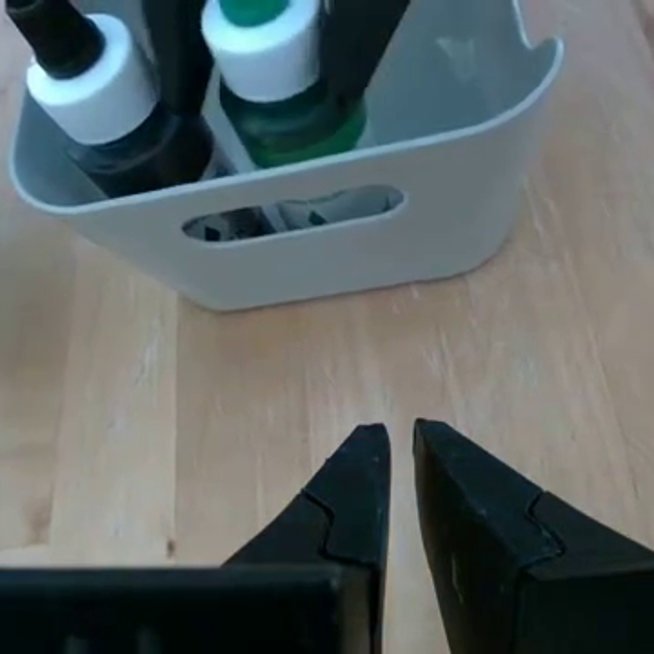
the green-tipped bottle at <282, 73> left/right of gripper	left
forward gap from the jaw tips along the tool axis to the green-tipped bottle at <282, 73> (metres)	0.033
